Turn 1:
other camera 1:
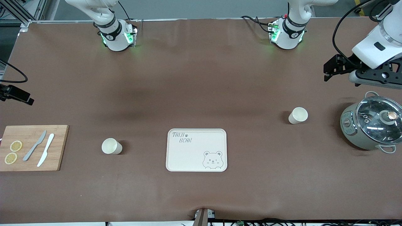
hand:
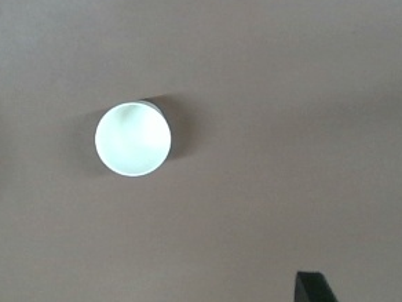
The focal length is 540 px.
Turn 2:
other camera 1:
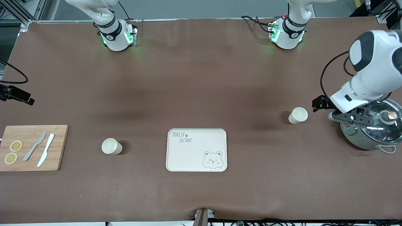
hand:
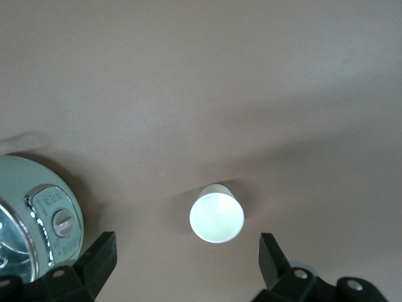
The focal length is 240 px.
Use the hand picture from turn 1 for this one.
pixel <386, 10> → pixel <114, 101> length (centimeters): 32.5
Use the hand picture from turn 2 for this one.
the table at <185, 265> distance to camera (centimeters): 45.3
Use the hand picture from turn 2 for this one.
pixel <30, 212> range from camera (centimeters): 32.1
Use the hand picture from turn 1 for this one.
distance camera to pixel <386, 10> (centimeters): 59.8
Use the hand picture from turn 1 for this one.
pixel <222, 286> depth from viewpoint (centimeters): 67.3
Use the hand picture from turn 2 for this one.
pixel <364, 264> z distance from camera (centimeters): 44.1
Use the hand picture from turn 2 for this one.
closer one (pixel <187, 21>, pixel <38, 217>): pixel <38, 217>
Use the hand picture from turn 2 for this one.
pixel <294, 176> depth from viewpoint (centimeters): 42.1
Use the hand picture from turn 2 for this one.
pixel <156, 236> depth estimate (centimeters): 44.6
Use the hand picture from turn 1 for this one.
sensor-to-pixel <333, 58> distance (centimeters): 61.0
